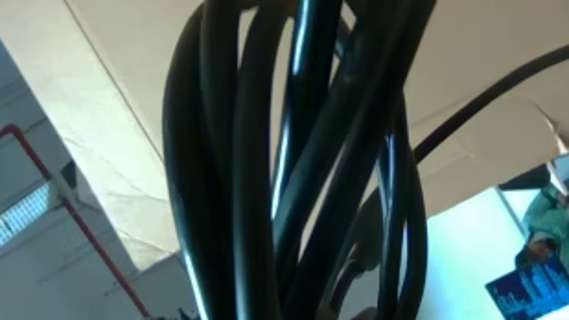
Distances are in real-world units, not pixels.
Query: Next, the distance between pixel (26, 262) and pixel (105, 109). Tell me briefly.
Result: roughly 2.77 meters
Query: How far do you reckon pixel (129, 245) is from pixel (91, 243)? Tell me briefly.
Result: It comes to 2.61 meters.
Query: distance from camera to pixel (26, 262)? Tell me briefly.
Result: The depth is 3.49 meters.
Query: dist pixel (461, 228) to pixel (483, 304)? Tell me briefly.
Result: I get 0.49 meters.
